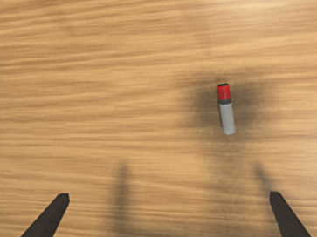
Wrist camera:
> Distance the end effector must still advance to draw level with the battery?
Roughly 9.8 cm
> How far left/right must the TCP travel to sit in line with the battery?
4.3 cm right
